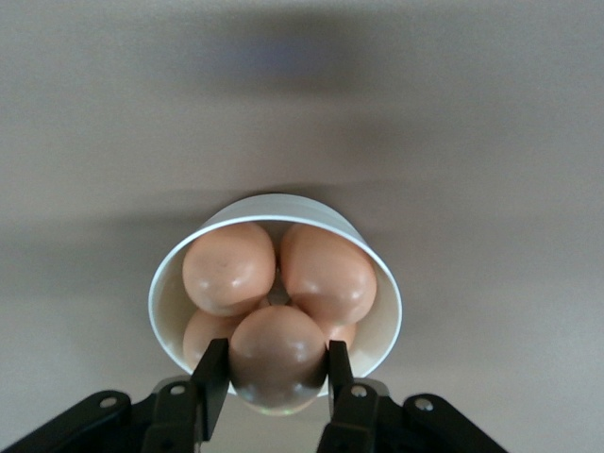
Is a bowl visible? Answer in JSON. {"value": true}
